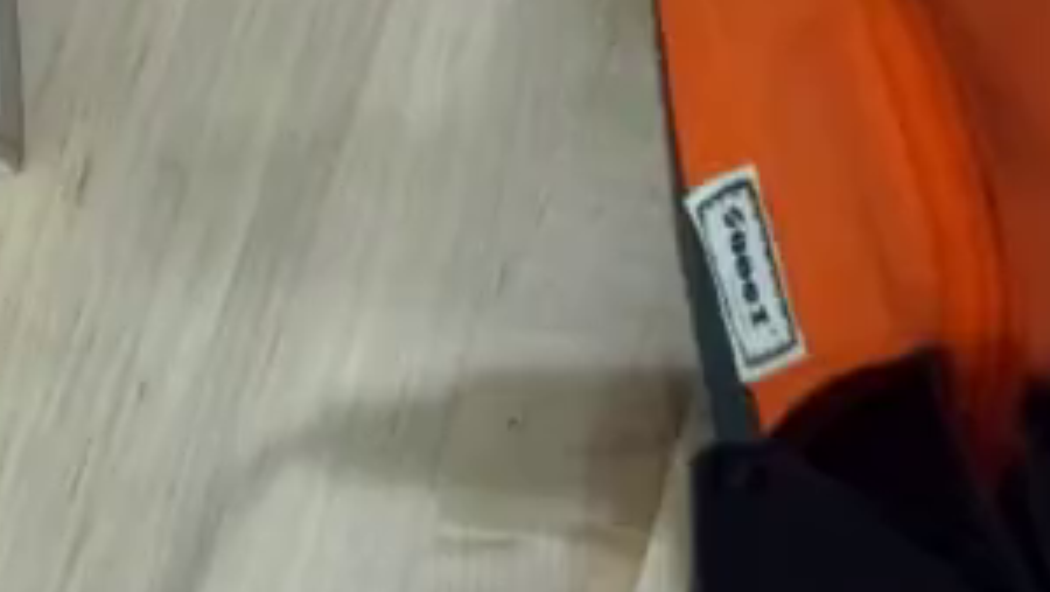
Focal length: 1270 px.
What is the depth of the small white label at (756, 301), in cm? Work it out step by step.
True size ≈ 3.6 cm
Opposite edges: (718, 180), (778, 370)
Size in pixels = √((778 − 718)² + (370 − 180)²) = 199 px
Distance from the camera = focal length × true size / size in pixels = 1270 × 3.6 / 199 = 23.0 cm
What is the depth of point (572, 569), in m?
0.27
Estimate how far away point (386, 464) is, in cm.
27.7
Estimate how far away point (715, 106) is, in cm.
23.1
